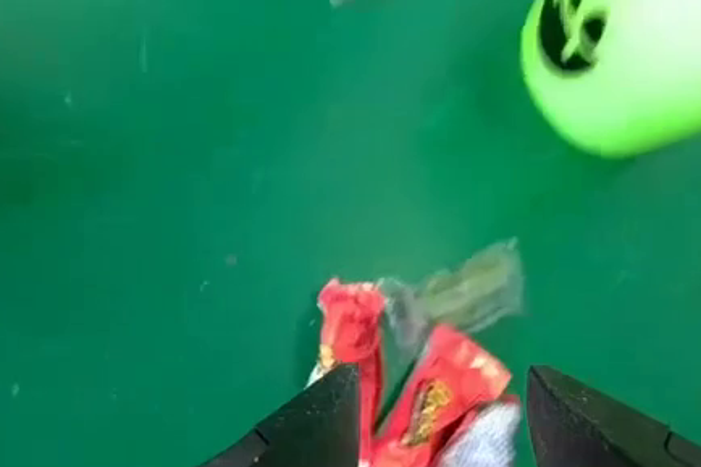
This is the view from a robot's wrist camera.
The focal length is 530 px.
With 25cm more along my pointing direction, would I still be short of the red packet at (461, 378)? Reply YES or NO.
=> NO
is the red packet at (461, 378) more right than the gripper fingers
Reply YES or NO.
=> YES
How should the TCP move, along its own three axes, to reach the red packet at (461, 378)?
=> 1.7cm to the right, 5.6cm down, 10.5cm forward
